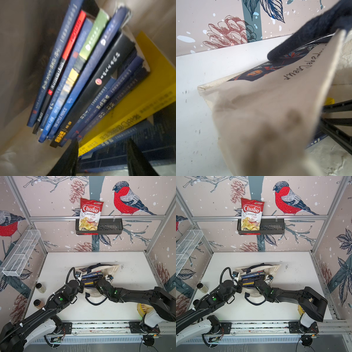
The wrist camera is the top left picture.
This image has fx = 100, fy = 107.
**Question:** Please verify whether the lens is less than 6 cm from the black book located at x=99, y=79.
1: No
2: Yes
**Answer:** 1

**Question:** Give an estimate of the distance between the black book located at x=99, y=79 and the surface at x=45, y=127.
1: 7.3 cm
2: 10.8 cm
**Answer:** 2

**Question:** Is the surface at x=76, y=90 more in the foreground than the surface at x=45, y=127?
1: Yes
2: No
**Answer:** 1

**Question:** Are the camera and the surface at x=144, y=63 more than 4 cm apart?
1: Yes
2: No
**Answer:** 1

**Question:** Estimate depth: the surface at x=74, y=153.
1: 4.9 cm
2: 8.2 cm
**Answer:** 2

